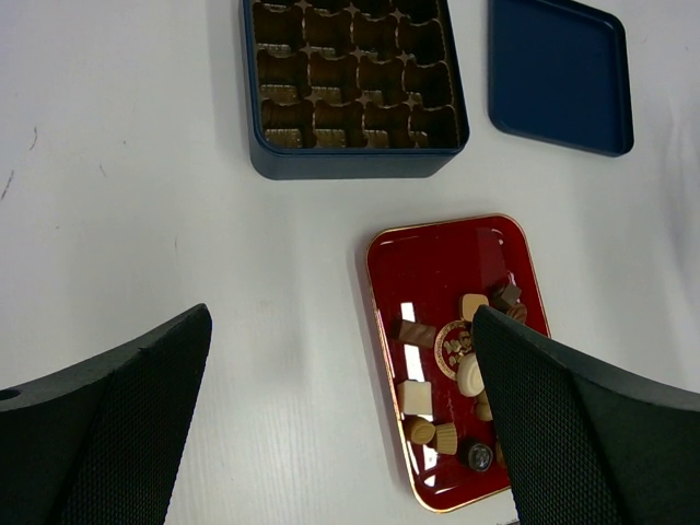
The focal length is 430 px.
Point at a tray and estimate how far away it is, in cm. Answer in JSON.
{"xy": [438, 246], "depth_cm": 40.3}
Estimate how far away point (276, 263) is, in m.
0.36
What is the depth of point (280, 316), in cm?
35.5
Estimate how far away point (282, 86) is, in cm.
37.7
